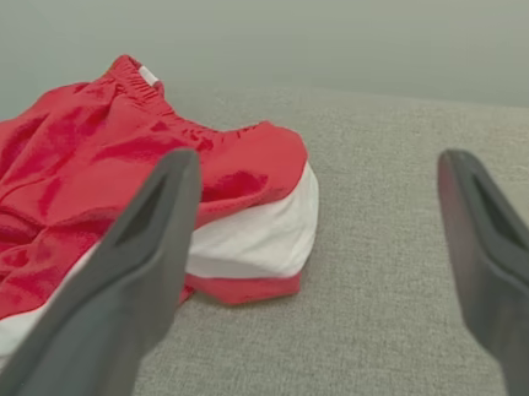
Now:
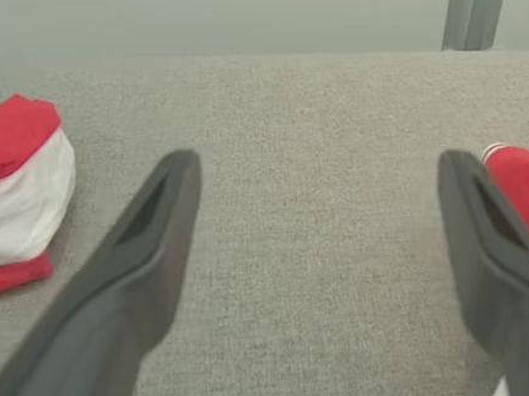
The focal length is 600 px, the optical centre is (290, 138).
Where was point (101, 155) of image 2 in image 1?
[329, 185]
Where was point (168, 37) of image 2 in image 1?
[355, 69]
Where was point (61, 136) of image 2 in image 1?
[309, 166]
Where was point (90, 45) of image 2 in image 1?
[281, 69]
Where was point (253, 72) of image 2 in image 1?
[464, 122]
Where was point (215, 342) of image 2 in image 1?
[454, 387]
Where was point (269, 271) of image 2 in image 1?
hidden
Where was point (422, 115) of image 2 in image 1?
out of view
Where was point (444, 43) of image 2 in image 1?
out of view
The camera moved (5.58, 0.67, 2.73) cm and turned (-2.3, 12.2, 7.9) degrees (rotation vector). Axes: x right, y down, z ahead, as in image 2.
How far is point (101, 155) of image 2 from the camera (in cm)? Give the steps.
Same point in image 1: (329, 185)
Lens distortion: small
Corrected for the turn = (329, 185) rotated by (2.3, -12.2, -7.9) degrees = (205, 164)
Disparity in x = 205 − 101 = 104 px
Pixels from centre = 205 − 290 = -85 px
Depth = (focal length × move right − pixels from centre × move ahead) / disparity = (600 × 5.58 − (-85) × 2.73) / 104 = (3348 − (-232.05)) / 104 = 3580.05 / 104 = 34.4 cm
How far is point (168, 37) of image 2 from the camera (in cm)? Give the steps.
Same point in image 1: (355, 69)
Lens distortion: small
Corrected for the turn = (355, 69) rotated by (2.3, -12.2, -7.9) degrees = (215, 45)
Disparity in x = 215 − 168 = 47 px
Pixels from centre = 215 − 290 = -75 px
Depth = (focal length × move right − pixels from centre × move ahead) / disparity = (600 × 5.58 − (-75) × 2.73) / 47 = (3348 − (-204.75)) / 47 = 3552.75 / 47 = 75.6 cm
